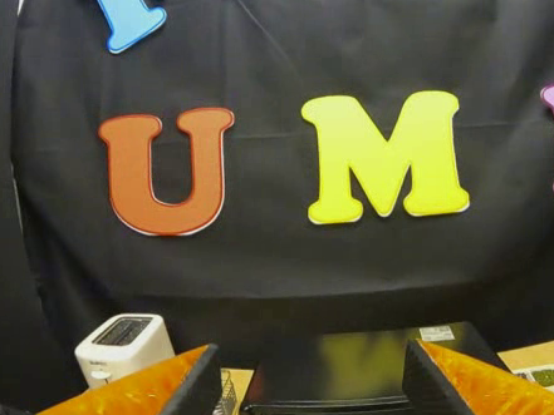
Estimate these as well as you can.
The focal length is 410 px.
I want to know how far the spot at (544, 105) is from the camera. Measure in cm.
66.3 centimetres.
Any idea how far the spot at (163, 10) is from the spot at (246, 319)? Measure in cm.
75.8 centimetres.
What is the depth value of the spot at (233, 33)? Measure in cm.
74.6 centimetres.
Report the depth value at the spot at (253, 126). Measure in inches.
30.0 inches.
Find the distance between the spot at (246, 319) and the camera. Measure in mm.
763 millimetres.
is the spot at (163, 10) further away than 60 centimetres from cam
Yes.
